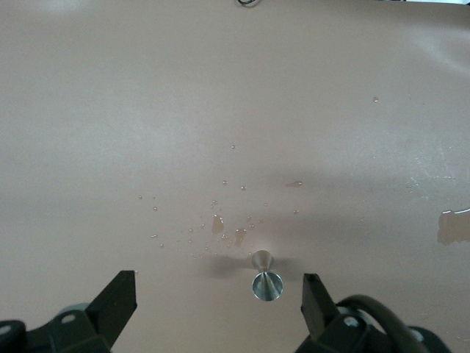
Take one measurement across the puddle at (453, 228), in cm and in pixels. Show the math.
Physical size: about 5.9 cm
Edges: (453, 212), (453, 241)
Size in the image = 241 - 212 = 29 px
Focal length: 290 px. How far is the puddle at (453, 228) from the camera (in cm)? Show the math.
Distance = focal length * physical size / size in the image = 290 * 5.9 / 29 = 59.0 cm
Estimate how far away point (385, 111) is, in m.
0.541
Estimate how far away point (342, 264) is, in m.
0.564
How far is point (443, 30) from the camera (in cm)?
53.0
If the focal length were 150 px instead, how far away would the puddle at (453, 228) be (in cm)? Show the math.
Distance = focal length * physical size / size in the image = 150 * 5.9 / 29 = 30.5 cm
